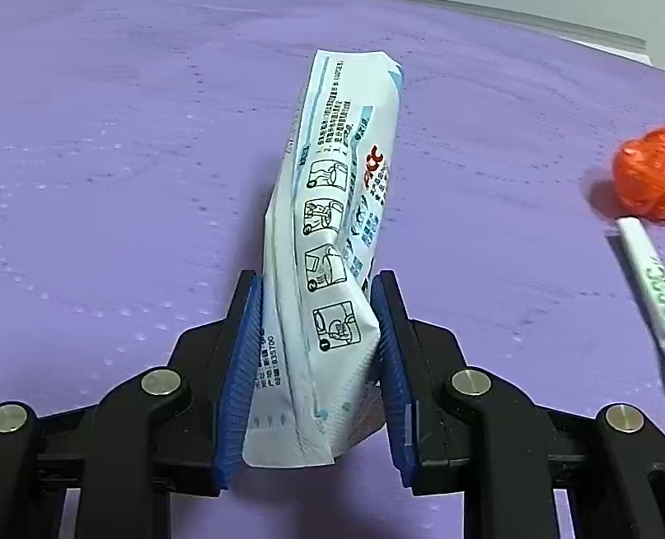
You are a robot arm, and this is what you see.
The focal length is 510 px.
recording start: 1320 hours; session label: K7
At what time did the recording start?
The recording started at 1320 hours.
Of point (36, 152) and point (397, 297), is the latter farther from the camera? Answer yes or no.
No.
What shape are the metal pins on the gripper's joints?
The metal pins look round, like small discs.
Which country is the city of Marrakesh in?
Morocco
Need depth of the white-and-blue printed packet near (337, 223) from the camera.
12.2 cm.
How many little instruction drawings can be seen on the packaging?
There are four little drawings on it.
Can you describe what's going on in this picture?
A black gripper with blue pads is holding a white printed packet upright over a purple surface. At the right edge there is a crinkled orange-red object and part of a white stick-like item with green markings.
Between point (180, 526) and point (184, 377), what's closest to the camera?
Point (184, 377).
